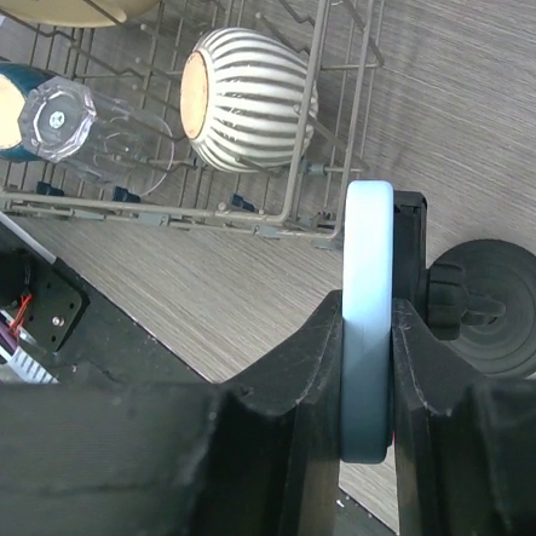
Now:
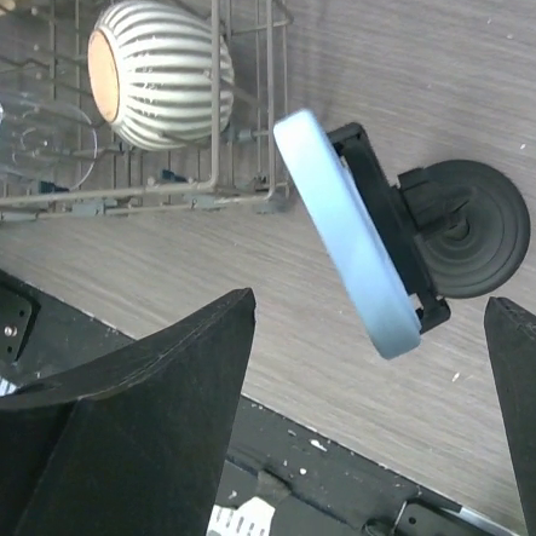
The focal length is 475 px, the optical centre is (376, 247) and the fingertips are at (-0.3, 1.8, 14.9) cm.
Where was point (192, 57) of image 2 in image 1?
[282, 89]
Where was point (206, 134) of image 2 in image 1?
[280, 164]
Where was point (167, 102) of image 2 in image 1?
[249, 128]
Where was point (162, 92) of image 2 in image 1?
[247, 118]
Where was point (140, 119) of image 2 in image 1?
[221, 141]
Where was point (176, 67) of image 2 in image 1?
[264, 96]
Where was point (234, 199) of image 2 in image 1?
[296, 232]
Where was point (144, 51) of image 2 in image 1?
[237, 77]
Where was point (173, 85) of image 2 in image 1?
[258, 113]
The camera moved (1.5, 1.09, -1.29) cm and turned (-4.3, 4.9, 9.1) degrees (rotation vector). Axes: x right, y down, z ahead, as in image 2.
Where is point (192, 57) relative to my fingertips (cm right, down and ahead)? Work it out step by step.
In image 1: (282, 89)
Lens distortion: small
With the camera's turn undone = (282, 89) rotated by (4.3, -4.9, -9.1) degrees = (208, 65)
Shift in x = 208 - 192 = 16 px
Pixels from centre = 208 - 376 = -168 px
Depth = (focal length × move right - pixels from centre × move ahead) / shift = (475 × 1.5 - (-168) × (-1.29)) / 16 = (712.5 - 216.72) / 16 = 495.78 / 16 = 31.0 cm
Right of the camera ≈ -12.1 cm
Down from the camera ≈ -12.5 cm
From the fingertips = (right, down, depth) - fingertips = (-12.1, -12.5, 31.0) - (-0.3, 1.8, 14.9) = (-11.8, -14.3, 16.1) cm
Would the fingertips close on that exact spot? no
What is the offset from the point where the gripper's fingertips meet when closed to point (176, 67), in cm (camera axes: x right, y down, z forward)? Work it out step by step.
In image 1: (264, 96)
Lens distortion: small, but the shift is too small to rely on once the turn is undone
Depth ≈ 30.5 cm
Right of the camera ≈ -13.0 cm
Down from the camera ≈ -11.7 cm
From the fingertips = (right, down, depth) - fingertips = (-13.0, -11.7, 30.5) - (-0.3, 1.8, 14.9) = (-12.7, -13.5, 15.6) cm
Would the fingertips close on that exact spot? no
